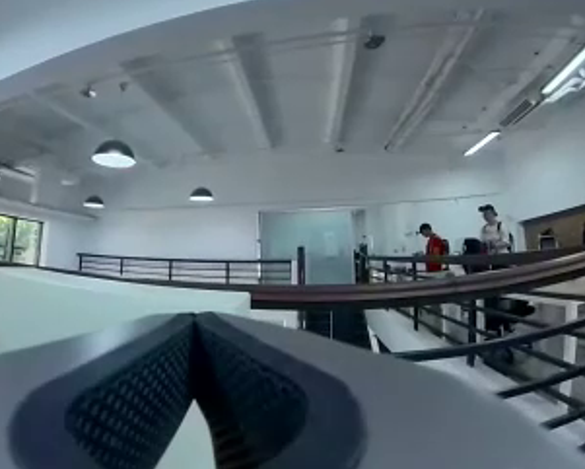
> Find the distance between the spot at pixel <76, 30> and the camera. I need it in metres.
1.05 m.
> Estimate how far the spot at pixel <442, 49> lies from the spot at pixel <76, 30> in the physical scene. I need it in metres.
4.28 m.
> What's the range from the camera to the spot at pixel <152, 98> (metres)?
3.87 m.
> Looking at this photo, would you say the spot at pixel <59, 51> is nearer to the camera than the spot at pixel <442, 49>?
Yep.
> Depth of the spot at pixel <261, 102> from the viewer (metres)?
4.71 m.
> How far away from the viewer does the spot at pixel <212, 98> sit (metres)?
4.37 m.
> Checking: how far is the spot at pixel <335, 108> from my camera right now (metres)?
5.06 m.
